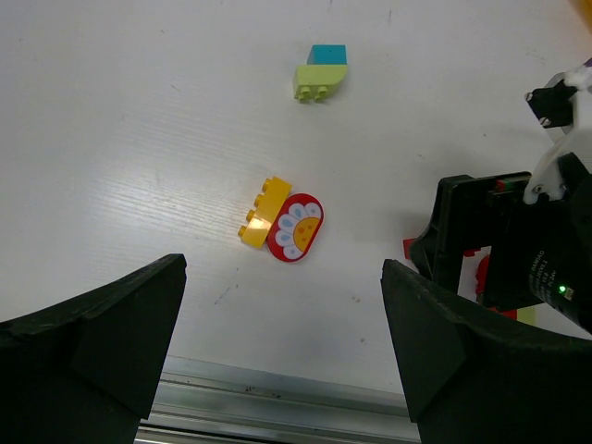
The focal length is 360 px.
Work out how far point (301, 239) is from the camera's viewpoint. Approx. 32.0 cm.
what is distance of point (21, 291) to the camera Approx. 31.5 cm.
Point (18, 408) or point (383, 25): which one is nearer the camera? Point (18, 408).
